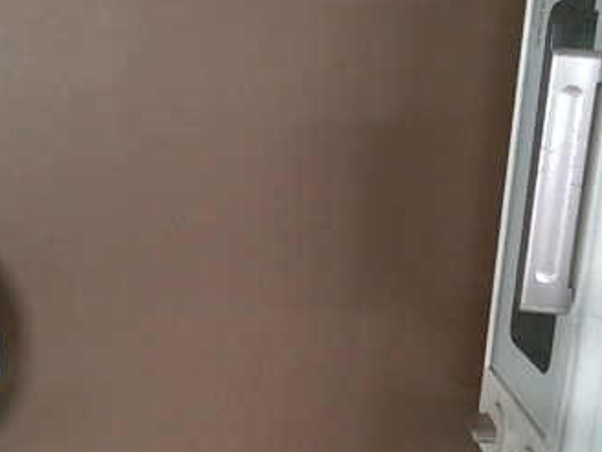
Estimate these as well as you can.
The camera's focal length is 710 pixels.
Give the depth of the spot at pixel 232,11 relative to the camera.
535 mm.
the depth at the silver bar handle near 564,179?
356 mm.
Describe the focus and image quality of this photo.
Slightly soft and grainy
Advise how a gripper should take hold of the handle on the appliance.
Grip across the bar's narrow width
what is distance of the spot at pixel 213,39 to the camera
537 mm.
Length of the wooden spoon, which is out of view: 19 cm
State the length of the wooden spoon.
19 cm
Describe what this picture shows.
A plain brown surface fills most of the view, with a white appliance that looks like a toaster oven, with a silver handle, along the right edge and a dark rounded shape at the left edge.
